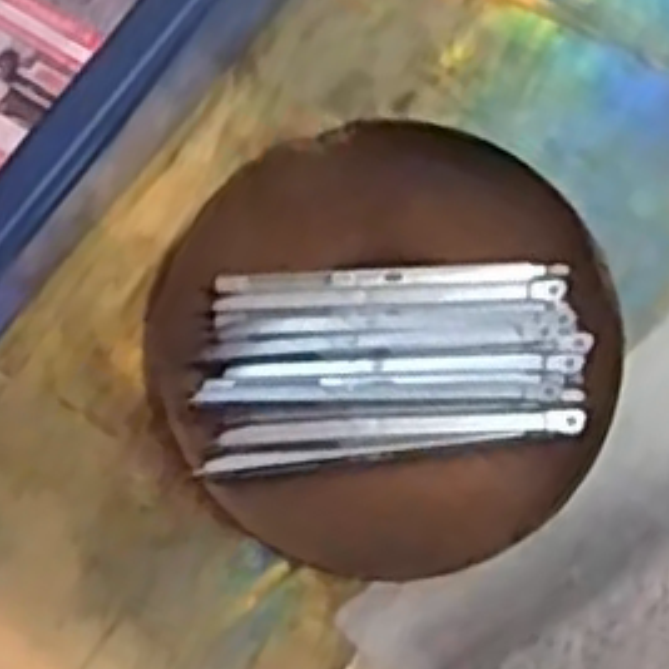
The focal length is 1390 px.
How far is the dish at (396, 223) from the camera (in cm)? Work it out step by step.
Opposite edges: (143, 349), (623, 349)
Actual span ≈ 12.4 cm
Span in the image = 623 − 143 = 480 px
Depth = focal length × actual span ÷ span in the image = 1390 × 12.4 ÷ 480 = 35.9 cm
